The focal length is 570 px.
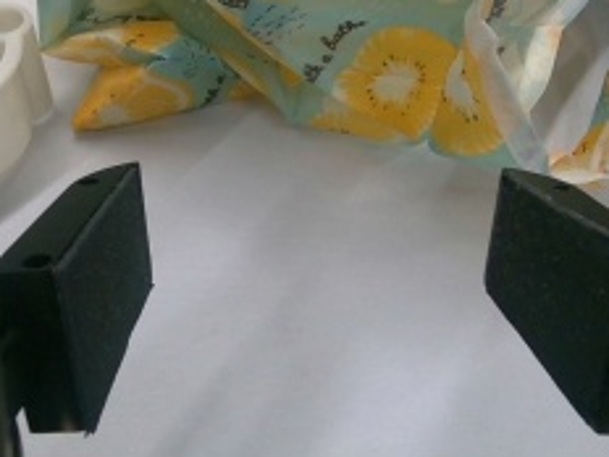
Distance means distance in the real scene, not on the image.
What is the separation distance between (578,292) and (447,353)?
0.094 meters

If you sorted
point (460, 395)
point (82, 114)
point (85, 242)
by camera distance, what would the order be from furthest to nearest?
point (82, 114) > point (460, 395) > point (85, 242)

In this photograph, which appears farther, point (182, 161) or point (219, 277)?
point (182, 161)

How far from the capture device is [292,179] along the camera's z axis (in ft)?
0.669

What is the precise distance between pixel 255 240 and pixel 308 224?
19mm

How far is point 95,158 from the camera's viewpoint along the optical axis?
196 mm

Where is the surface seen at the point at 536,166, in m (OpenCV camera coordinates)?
(0.063, -0.017, 0.158)

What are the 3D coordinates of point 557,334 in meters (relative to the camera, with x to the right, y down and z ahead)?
(0.040, 0.017, 0.091)

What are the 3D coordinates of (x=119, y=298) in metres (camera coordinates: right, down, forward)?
(-0.030, 0.011, 0.091)

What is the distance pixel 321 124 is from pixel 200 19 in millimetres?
55

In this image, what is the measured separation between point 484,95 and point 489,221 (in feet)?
0.228

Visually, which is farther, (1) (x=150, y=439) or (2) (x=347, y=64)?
(2) (x=347, y=64)

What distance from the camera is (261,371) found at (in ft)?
0.539

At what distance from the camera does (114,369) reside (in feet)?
0.289

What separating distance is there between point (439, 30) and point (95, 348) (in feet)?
0.455

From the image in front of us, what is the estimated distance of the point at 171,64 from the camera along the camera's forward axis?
0.606 ft

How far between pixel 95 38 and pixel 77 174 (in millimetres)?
46

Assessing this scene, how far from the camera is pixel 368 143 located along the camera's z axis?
0.219 meters

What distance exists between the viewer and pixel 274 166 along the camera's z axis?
0.676 feet

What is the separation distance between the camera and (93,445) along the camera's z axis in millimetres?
147

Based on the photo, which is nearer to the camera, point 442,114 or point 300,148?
point 442,114

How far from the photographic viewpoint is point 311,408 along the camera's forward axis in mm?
161

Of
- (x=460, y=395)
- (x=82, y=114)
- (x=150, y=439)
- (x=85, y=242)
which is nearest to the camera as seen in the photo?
(x=85, y=242)
